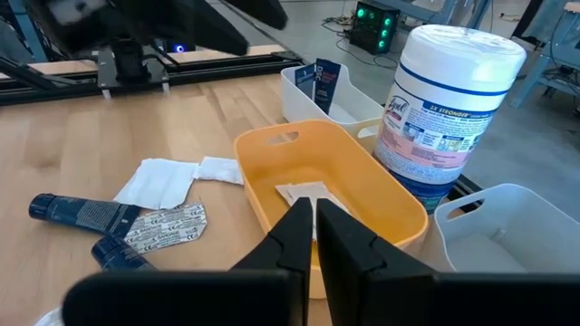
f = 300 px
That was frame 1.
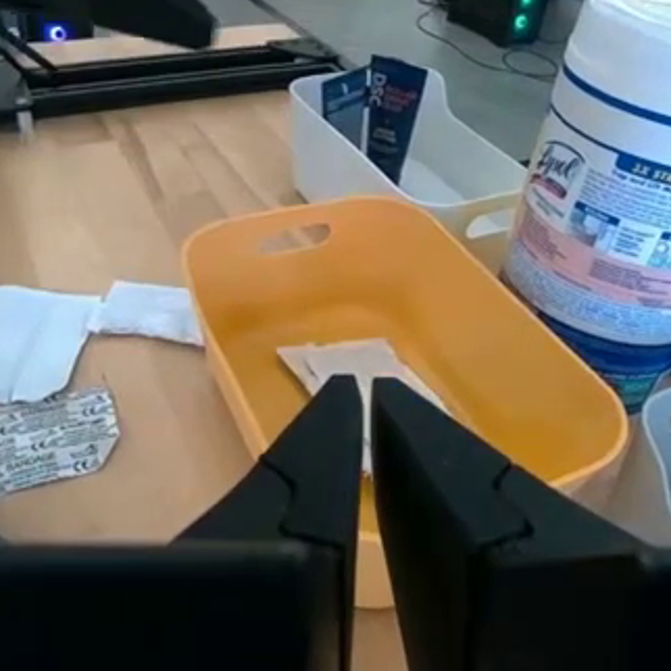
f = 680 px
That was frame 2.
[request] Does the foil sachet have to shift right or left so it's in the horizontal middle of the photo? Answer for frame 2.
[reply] Right.
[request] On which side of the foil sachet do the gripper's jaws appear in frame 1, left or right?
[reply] Right.
